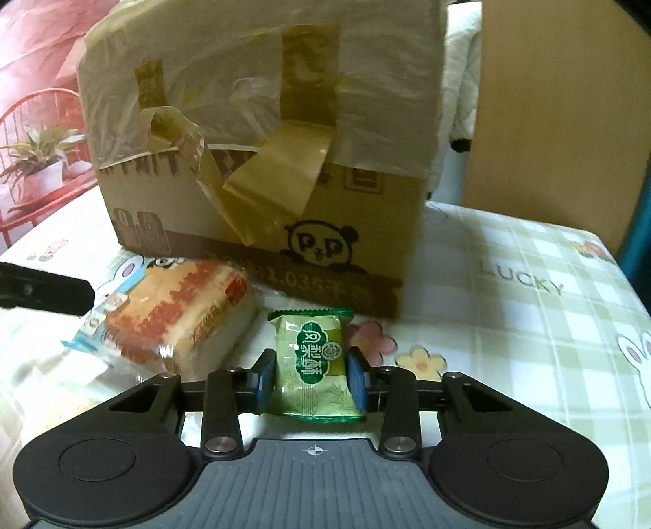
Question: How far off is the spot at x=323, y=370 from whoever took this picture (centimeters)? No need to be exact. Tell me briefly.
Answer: About 12 centimeters.

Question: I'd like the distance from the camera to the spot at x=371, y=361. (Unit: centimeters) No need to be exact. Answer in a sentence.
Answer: It's 18 centimeters away.

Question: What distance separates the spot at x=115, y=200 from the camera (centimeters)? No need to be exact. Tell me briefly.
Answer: 24 centimeters.

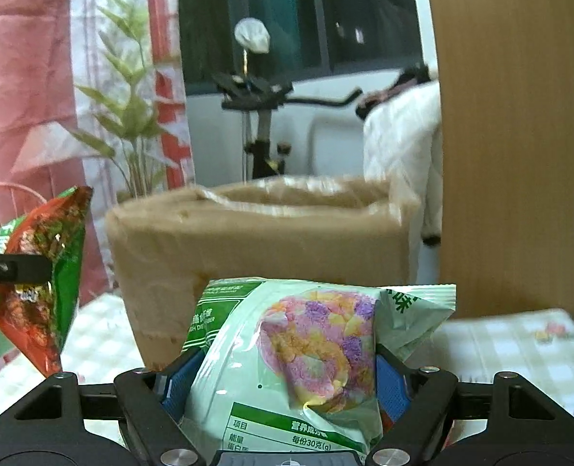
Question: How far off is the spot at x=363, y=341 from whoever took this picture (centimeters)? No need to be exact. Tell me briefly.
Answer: About 12 centimeters.

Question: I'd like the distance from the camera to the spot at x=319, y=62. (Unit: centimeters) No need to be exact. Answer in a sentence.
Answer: It's 163 centimeters away.

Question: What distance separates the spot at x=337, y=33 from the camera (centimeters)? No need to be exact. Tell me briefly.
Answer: 151 centimeters.

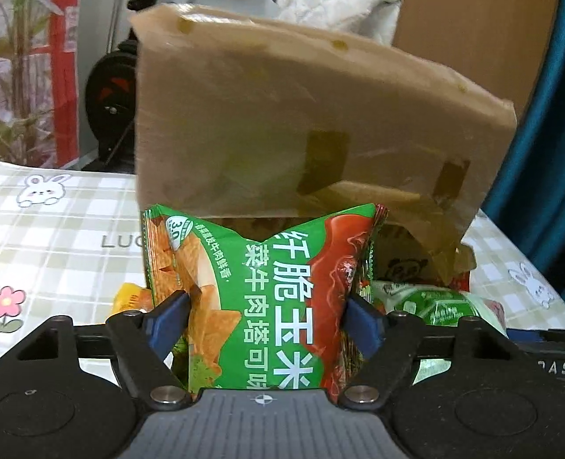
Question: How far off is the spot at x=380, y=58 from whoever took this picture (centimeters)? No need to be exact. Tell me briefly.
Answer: About 18 centimeters.

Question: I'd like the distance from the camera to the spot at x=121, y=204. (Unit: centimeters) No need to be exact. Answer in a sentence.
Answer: It's 35 centimeters away.

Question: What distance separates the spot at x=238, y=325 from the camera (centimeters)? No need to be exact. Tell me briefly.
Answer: 12 centimeters.

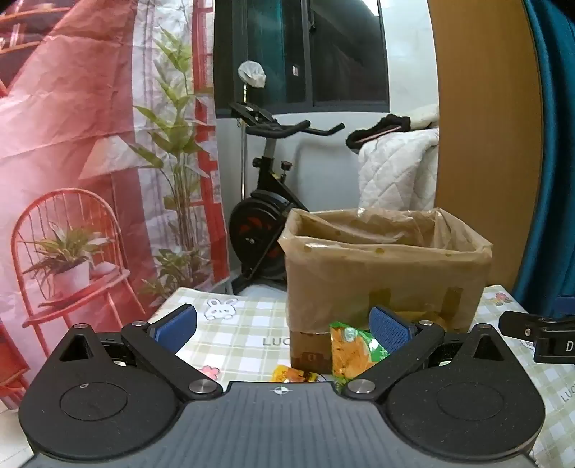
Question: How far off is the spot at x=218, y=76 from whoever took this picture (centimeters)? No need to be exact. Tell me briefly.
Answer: About 155 centimeters.

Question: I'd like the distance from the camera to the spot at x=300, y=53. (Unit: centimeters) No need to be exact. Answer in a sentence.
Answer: It's 145 centimeters away.

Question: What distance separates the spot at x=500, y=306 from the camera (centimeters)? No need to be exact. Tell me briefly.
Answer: 50 centimeters.

